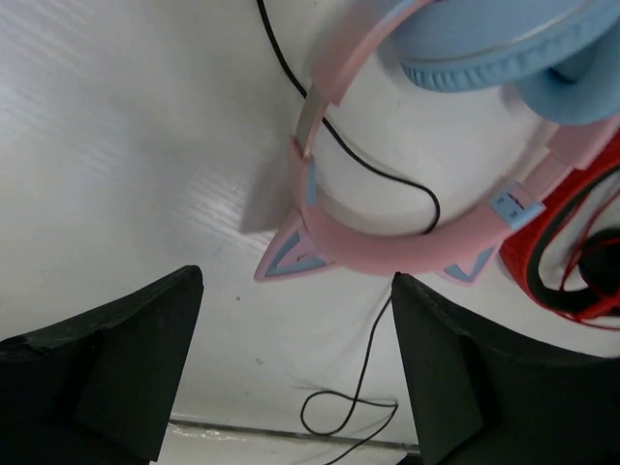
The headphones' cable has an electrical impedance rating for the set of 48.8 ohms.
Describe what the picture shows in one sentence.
Two dark gripper fingers reach toward pink and blue headphones with cat-ear shapes on the band, lying on a pale surface with a thin black cable and a red object at the right.
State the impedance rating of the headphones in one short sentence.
The headphones' impedance is rated at 48.8 ohms.
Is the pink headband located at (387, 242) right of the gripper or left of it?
right
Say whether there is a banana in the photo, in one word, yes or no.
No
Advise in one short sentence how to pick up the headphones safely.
Grip the band gently and keep clear of the thin black cable so it doesn't snag.
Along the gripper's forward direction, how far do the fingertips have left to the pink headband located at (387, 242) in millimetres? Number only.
74
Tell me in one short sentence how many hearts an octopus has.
An octopus has three hearts.
